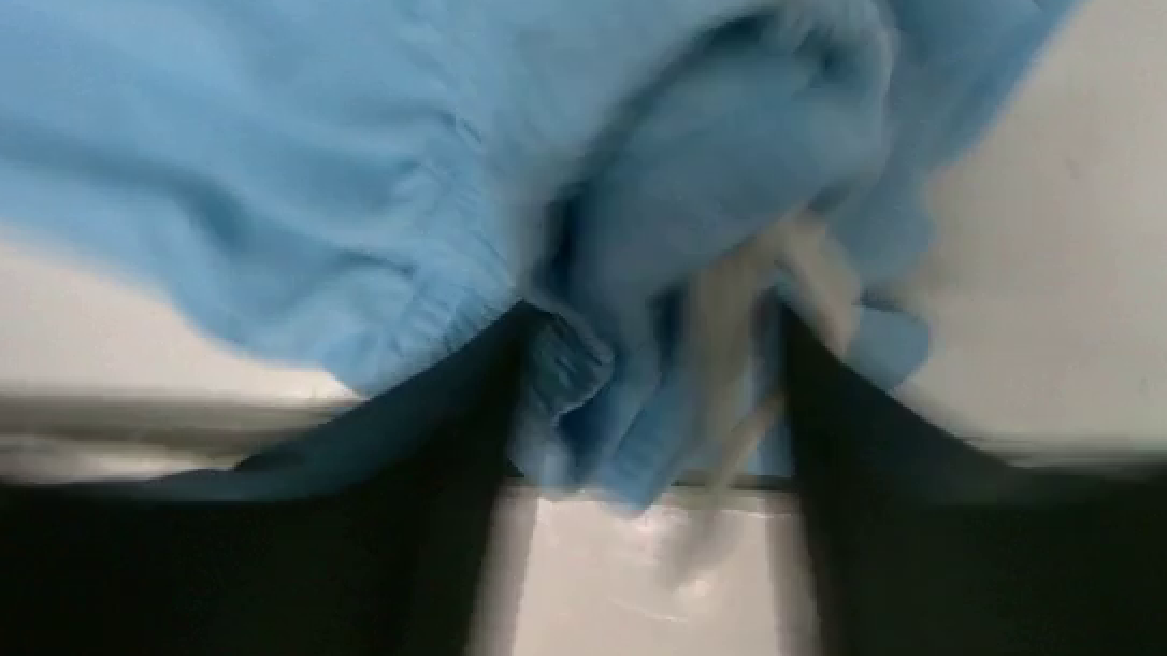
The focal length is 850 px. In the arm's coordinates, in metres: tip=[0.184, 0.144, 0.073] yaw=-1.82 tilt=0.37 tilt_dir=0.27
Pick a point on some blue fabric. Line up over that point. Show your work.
Blue fabric: pixel (317, 115)
Going straight down, the gripper lands at: (652, 306)
Error right in the picture ≈ -0.098 m
Error up in the picture ≈ 0.003 m
Picture right, in the arm's axes = (cos(yaw), sin(yaw)) = (cos(-1.82), sin(-1.82)) = (-0.247, -0.969)
Picture up, in the arm's axes = (-sin(yaw), cos(yaw)) = (0.969, -0.247)
Move = error right · picture right + error up · picture up = -0.098 · (-0.247, -0.969) + 0.003 · (0.969, -0.247) = (0.027, 0.094) m
New position = tip + move = (0.184, 0.144) + (0.027, 0.094) = (0.211, 0.238) m
Length of the move = √(0.027² + 0.094²) = 0.098 m
Lined up to begin with (within 0.02 m)? 0.098 ≥ 0.02, so no
